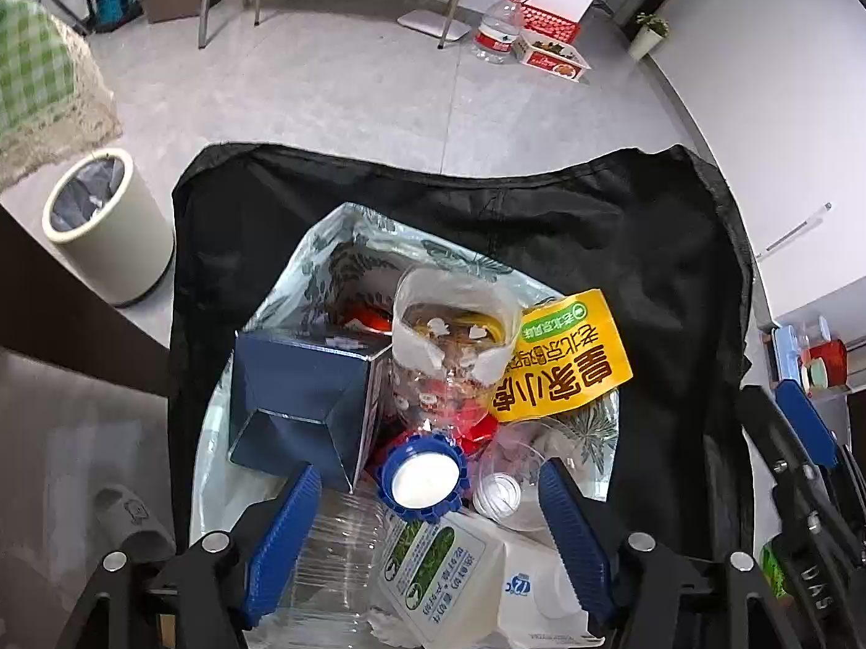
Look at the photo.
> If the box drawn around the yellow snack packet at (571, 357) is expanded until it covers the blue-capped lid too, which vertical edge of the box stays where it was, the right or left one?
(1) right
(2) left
1
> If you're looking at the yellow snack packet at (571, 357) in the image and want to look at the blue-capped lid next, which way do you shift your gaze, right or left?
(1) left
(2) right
1
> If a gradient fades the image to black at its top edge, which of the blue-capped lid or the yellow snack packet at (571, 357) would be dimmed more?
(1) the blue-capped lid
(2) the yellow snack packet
2
